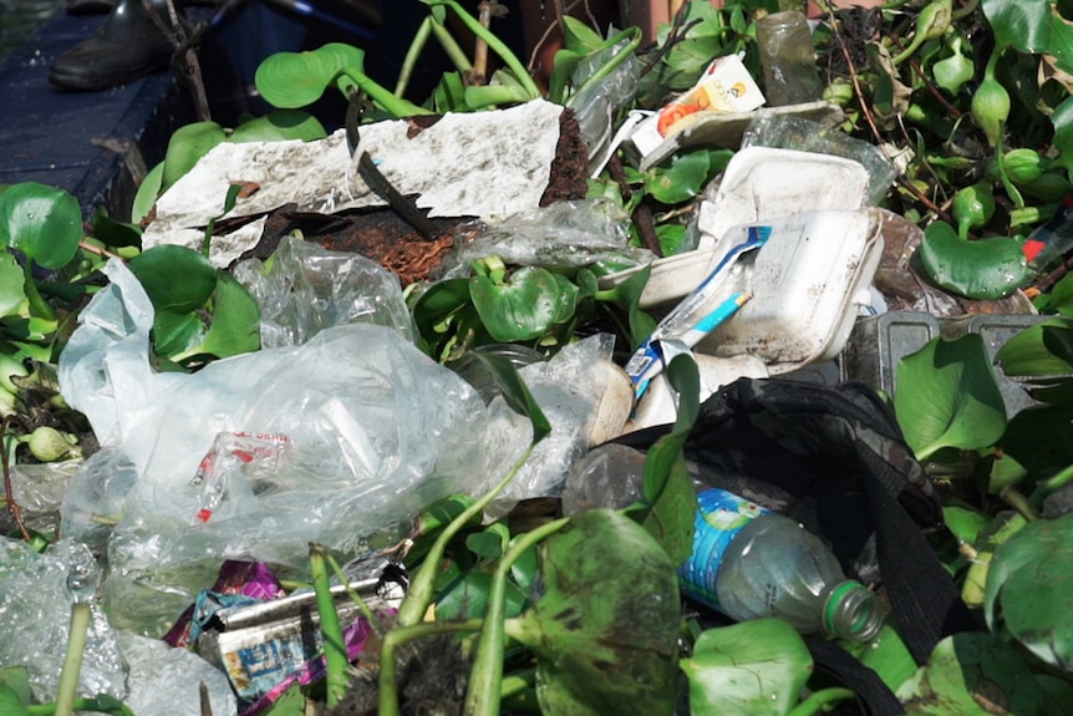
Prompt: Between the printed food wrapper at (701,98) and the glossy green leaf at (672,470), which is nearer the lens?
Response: glossy green leaf

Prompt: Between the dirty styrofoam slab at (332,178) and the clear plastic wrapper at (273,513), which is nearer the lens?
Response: clear plastic wrapper

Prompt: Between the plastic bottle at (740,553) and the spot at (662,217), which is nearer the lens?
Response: plastic bottle at (740,553)

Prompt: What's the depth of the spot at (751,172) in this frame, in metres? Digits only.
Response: 1.488

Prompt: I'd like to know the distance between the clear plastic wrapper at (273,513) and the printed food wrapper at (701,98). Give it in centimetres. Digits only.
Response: 65.8

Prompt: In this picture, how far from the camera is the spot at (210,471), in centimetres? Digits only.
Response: 117.6

